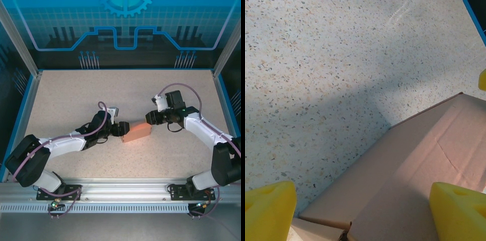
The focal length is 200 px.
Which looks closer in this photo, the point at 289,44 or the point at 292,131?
the point at 292,131

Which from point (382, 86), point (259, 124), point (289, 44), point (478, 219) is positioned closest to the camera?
point (478, 219)

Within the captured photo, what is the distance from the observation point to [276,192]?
7.7 cm

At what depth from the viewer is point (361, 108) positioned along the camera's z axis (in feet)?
0.774

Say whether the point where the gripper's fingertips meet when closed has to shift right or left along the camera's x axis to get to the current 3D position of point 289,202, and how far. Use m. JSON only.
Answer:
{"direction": "left", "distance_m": 0.033}

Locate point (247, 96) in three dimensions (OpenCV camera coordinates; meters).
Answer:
(-0.106, -0.022, 0.171)

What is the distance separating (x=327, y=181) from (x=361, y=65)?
0.155 metres

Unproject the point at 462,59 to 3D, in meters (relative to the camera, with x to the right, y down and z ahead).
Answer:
(0.213, -0.135, 0.431)

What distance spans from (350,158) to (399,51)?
20.0cm

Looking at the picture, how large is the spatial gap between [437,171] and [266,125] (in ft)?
0.477

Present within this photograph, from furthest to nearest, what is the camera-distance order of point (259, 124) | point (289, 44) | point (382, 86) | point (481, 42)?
point (481, 42) → point (382, 86) → point (289, 44) → point (259, 124)

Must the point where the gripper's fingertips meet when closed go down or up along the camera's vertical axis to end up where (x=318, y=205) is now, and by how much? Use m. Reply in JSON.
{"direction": "down", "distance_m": 0.029}

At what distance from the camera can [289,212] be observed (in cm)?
8.7

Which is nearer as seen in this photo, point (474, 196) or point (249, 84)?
point (474, 196)

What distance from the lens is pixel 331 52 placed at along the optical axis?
23.9 cm

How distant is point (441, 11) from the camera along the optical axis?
0.452 metres

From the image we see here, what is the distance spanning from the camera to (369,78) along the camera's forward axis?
0.850 ft

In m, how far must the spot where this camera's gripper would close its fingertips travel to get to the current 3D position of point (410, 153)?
0.039

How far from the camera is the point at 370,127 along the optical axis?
0.768 ft

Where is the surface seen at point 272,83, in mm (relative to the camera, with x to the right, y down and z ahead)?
(-91, -36, 187)

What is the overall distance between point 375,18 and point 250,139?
0.847ft

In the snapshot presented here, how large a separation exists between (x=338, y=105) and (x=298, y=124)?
0.051m

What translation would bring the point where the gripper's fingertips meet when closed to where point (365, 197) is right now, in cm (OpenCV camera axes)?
(0.2, 0.5, 0.7)

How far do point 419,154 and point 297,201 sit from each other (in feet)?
0.375

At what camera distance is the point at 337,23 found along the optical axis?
0.261 meters

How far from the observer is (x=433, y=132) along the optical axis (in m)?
0.130

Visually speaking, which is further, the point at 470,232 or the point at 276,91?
the point at 276,91
